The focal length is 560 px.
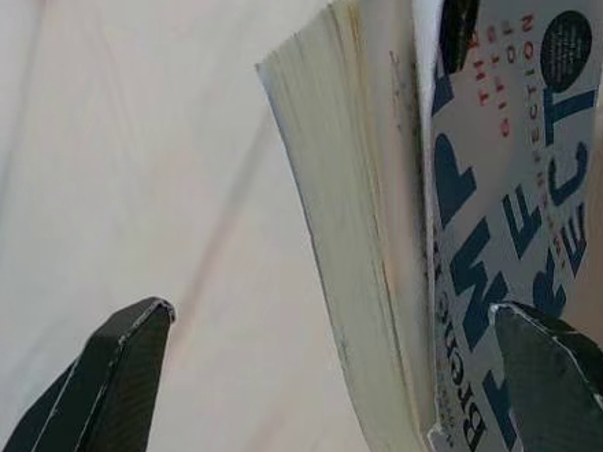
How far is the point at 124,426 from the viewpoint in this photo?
0.08 meters

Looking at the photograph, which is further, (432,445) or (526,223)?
(526,223)

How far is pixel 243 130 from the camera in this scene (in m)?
0.48

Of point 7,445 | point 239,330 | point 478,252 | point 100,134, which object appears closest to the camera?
point 7,445

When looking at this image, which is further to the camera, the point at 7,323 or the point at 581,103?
the point at 7,323

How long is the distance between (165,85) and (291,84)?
520 mm

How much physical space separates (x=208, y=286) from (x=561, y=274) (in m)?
0.28

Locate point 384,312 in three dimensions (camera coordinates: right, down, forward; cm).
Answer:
(2.1, 2.2, 14.4)

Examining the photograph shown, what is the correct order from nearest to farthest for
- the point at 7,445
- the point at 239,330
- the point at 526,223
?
the point at 7,445 → the point at 526,223 → the point at 239,330

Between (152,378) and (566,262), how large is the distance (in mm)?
231

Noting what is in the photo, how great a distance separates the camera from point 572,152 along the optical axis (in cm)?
26.6

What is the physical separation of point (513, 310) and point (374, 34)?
68 mm

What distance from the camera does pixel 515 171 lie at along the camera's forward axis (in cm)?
22.2

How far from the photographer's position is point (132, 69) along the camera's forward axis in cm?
69.3

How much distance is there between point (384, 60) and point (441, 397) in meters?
0.09

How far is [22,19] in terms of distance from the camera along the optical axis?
3.323 feet

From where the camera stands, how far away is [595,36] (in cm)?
26.6

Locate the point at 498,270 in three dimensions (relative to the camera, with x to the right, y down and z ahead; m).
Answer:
(0.072, 0.016, 0.211)

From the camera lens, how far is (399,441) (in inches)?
6.17

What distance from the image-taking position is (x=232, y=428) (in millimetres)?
403

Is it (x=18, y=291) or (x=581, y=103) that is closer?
(x=581, y=103)

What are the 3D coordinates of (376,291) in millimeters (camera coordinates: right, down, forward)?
(19, 16, 143)

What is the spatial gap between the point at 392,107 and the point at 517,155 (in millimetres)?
107
